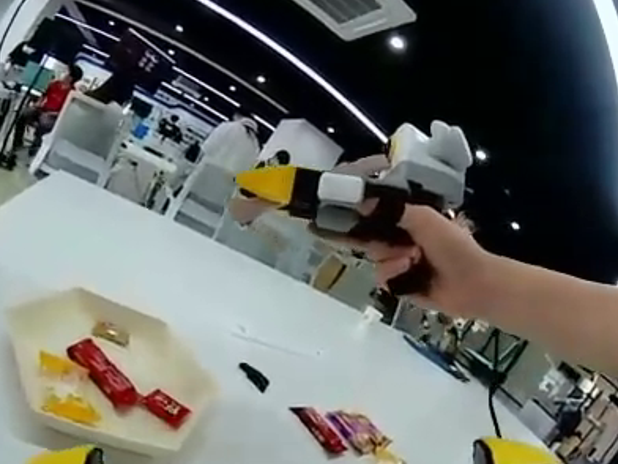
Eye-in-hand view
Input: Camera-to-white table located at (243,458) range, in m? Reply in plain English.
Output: In this image, the depth of the white table located at (243,458) is roughly 0.26 m.
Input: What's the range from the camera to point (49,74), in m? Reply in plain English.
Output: Seen from the camera, point (49,74) lies at a depth of 2.42 m.
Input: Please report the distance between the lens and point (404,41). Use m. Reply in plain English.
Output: The depth at point (404,41) is 2.80 m.
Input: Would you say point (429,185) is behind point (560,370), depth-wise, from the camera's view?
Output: nope
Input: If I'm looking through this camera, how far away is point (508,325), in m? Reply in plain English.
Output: Point (508,325) sits 0.23 m from the camera.
